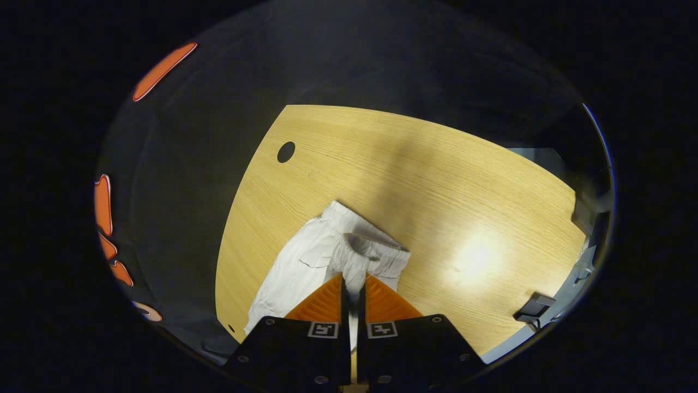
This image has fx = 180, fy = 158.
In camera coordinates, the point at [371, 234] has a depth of 22.9 cm.
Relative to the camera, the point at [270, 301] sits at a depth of 28.8 cm.
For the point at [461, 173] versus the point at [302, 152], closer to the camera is the point at [461, 173].
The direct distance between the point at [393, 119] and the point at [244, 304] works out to 62.1 cm.
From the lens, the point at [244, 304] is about 34.5 cm away.
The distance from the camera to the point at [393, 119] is 25.1 cm.
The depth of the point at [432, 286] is 18.5 cm.
